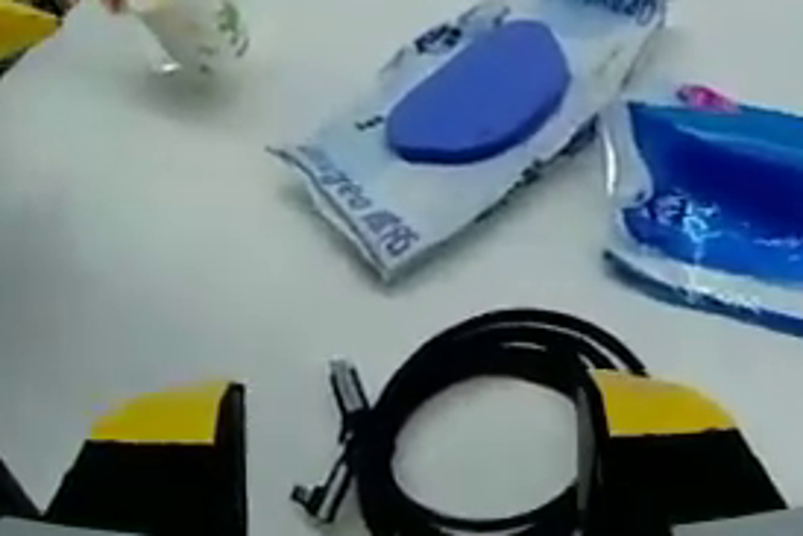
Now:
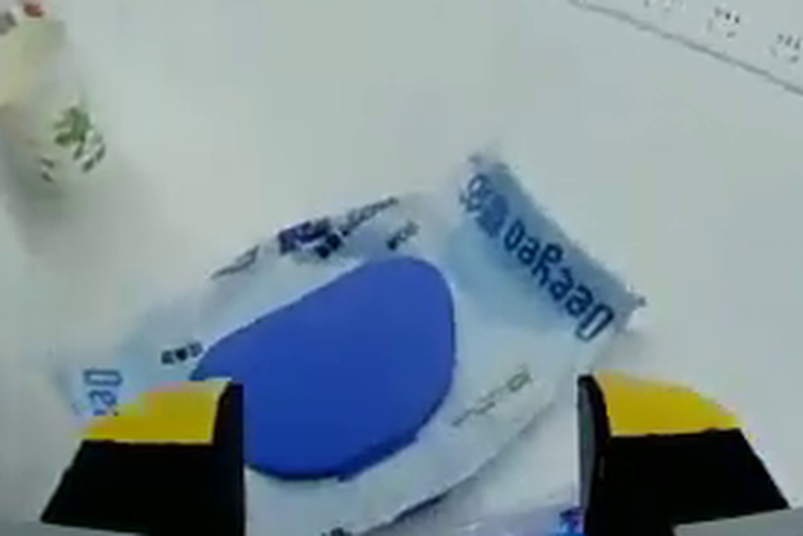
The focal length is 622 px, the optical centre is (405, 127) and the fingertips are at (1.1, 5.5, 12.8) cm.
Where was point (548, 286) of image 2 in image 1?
[608, 6]
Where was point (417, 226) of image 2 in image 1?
[510, 7]
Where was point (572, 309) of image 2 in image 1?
[629, 10]
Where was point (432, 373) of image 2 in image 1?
[552, 73]
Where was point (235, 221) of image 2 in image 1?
[372, 49]
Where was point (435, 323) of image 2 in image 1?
[545, 48]
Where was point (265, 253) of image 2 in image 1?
[408, 54]
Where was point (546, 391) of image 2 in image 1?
[633, 50]
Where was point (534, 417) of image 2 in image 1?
[630, 66]
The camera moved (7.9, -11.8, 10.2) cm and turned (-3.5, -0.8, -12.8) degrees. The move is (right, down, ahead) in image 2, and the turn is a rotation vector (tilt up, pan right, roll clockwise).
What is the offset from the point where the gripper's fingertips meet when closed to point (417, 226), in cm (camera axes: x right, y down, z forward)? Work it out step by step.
Same point in image 1: (510, 7)
Lens distortion: small
With the camera's turn undone = (510, 7) rotated by (3.5, 0.8, 12.8) degrees = (549, -5)
Disparity in y = -5 − 226 = -231 px
Pixels from centre = -5 − 127 = -132 px
Depth = (focal length × move down − pixels from centre × move ahead) / disparity = (622 × (-11.8) − (-132) × 10.2) / (-231) = (-7339.6 − (-1346.4)) / (-231) = -5993.2 / (-231) = 25.9 cm
Right of the camera = (x − centre x) × depth / focal length = (417 − 405) × 25.9 / 622 = 0.5 cm
Down from the camera = (y − centre y) × depth / focal length = (226 − 127) × 25.9 / 622 = 4.1 cm
Offset = (right, down, depth) − fingertips = (0.5, 4.1, 25.9) − (1.1, 5.5, 12.8) = (-0.6, -1.4, 13.1) cm
Between the fingers? no
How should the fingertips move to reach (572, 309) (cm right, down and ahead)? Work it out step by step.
Same point in image 1: (629, 10)
Lens distortion: small
With the camera's turn undone = (629, 10) rotated by (3.5, 0.8, 12.8) degrees = (666, 24)
Disparity in y = 24 − 309 = -285 px
Pixels from centre = 24 − 127 = -103 px
Depth = (focal length × move down − pixels from centre × move ahead) / disparity = (622 × (-11.8) − (-103) × 10.2) / (-285) = (-7339.6 − (-1050.6)) / (-285) = -6289 / (-285) = 22.1 cm
Right of the camera ≈ 6.3 cm
Down from the camera ≈ 6.8 cm
Offset = (right, down, depth) − fingertips = (6.3, 6.8, 22.1) − (1.1, 5.5, 12.8) = (5.2, 1.3, 9.3) cm
Between the fingers? no
